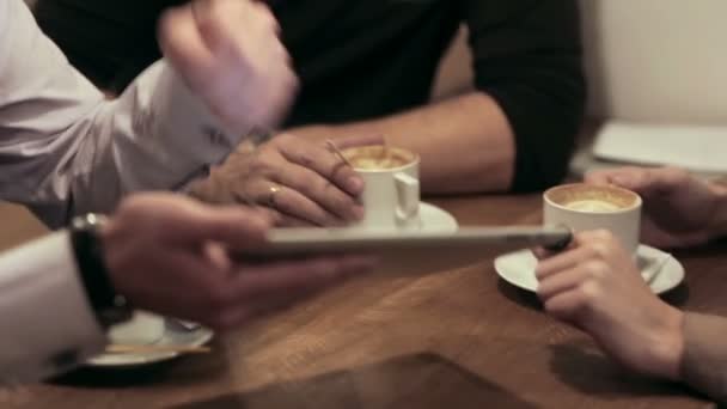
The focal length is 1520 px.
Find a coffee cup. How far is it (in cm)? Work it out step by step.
Location: (596, 211)
Opposite edges: (543, 199), (640, 221)
Size in pixels = √((640 - 543)² + (221 - 199)²) = 99 px
Physical size ≈ 8.4 cm
Depth = focal length × physical size / size in pixels = 1520 × 8.4 / 99 = 129.0 cm
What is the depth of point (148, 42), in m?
1.85
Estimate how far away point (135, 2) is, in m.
1.81
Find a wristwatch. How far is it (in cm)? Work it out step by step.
Location: (97, 270)
Opposite edges: (79, 217), (114, 324)
Size in pixels = √((114 - 79)² + (324 - 217)²) = 113 px
Physical size ≈ 7.0 cm
Depth = focal length × physical size / size in pixels = 1520 × 7.0 / 113 = 94.2 cm
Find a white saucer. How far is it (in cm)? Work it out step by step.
Location: (648, 261)
Opposite edges: (495, 268), (682, 270)
Size in pixels = √((682 - 495)² + (270 - 268)²) = 187 px
Physical size ≈ 16.0 cm
Depth = focal length × physical size / size in pixels = 1520 × 16.0 / 187 = 130.1 cm
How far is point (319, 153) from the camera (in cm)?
141.0
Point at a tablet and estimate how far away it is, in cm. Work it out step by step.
Location: (408, 245)
Opposite edges: (240, 255), (568, 243)
Size in pixels = √((568 - 240)² + (255 - 243)²) = 328 px
Physical size ≈ 21.5 cm
Depth = focal length × physical size / size in pixels = 1520 × 21.5 / 328 = 99.6 cm
